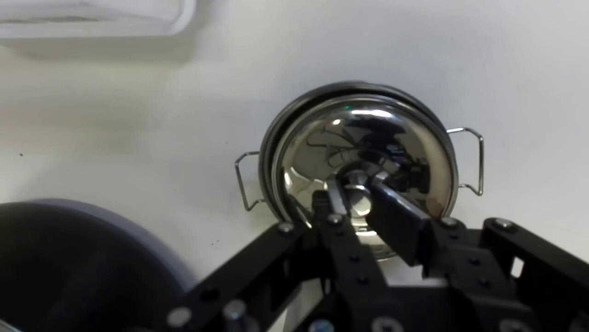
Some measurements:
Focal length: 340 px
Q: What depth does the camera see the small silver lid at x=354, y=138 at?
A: About 6.5 in
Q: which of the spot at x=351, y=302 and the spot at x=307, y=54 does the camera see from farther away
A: The spot at x=307, y=54
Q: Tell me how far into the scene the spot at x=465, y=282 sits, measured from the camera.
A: About 3.6 in
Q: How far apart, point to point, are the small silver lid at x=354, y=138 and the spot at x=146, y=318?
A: About 7.2 in
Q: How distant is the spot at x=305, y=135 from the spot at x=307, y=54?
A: About 2.1 in
